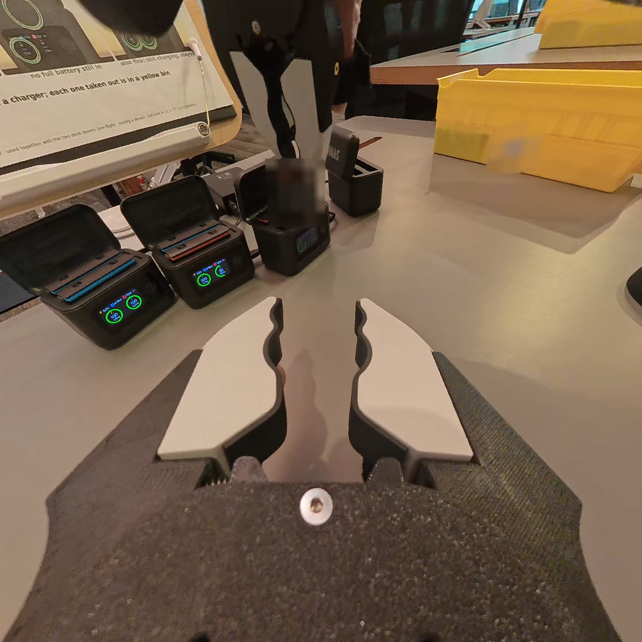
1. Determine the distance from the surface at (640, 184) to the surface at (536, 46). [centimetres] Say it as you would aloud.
Sixty centimetres.
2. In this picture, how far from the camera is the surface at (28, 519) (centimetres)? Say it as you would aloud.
Fifteen centimetres.
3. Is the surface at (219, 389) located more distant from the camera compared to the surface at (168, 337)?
No.
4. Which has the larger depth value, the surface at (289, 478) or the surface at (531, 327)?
The surface at (531, 327).
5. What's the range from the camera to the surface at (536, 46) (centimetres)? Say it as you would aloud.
Sixty-six centimetres.
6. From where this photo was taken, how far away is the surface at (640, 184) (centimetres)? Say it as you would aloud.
Thirty-five centimetres.
